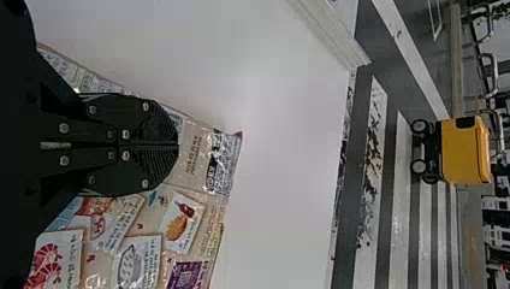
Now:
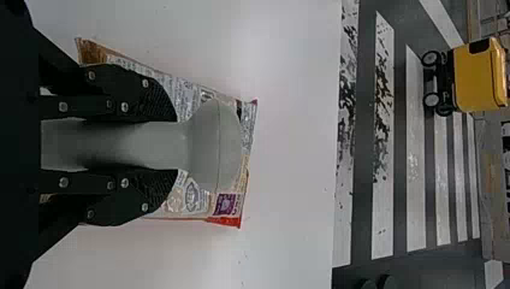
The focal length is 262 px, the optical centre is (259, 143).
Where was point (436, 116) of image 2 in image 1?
[421, 183]
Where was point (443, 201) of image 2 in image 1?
[425, 273]
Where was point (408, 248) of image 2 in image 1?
out of view
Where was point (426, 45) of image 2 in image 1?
[416, 113]
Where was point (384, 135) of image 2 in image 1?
[371, 198]
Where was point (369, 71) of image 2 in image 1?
[362, 131]
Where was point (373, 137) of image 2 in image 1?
[360, 199]
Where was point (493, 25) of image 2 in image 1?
[474, 103]
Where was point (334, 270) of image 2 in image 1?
out of view
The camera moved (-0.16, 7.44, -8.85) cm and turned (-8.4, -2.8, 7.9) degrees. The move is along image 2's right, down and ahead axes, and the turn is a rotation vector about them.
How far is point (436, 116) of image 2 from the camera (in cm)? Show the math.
Same point in image 1: (421, 183)
Lens distortion: small
With the camera's turn undone = (421, 183) rotated by (8.4, 2.8, -7.9) degrees = (440, 121)
Shift in y = 121 - 116 = 5 px, too small to triangulate
Estimated depth ~ 345.6 cm
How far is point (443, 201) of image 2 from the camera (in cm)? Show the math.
Same point in image 1: (425, 273)
Lens distortion: small
With the camera's turn undone = (425, 273) rotated by (8.4, 2.8, -7.9) degrees = (448, 208)
Shift in y = 208 - 201 = 7 px, too small to triangulate
Estimated depth ~ 339.9 cm
